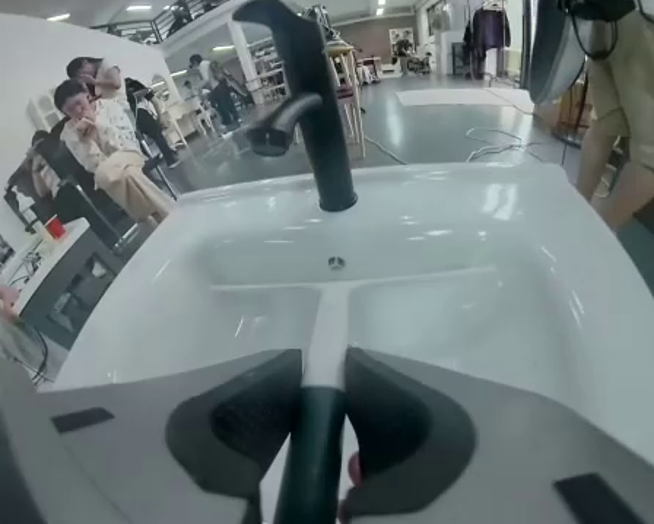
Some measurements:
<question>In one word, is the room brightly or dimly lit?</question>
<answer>Brightly</answer>
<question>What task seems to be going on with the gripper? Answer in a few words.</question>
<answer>Wiping or scraping a white sink</answer>
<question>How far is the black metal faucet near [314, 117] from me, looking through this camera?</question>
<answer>18cm</answer>
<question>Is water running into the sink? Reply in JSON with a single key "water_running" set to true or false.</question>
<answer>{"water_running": false}</answer>
